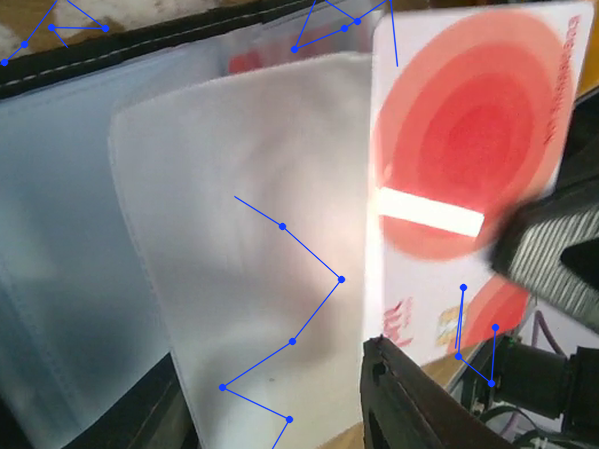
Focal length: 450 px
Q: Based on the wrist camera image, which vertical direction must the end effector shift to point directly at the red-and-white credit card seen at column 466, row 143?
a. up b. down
a
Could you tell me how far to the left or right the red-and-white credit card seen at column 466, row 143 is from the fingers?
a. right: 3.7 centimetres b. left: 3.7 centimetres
a
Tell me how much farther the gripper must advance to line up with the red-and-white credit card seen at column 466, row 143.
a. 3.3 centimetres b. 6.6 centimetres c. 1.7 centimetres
c
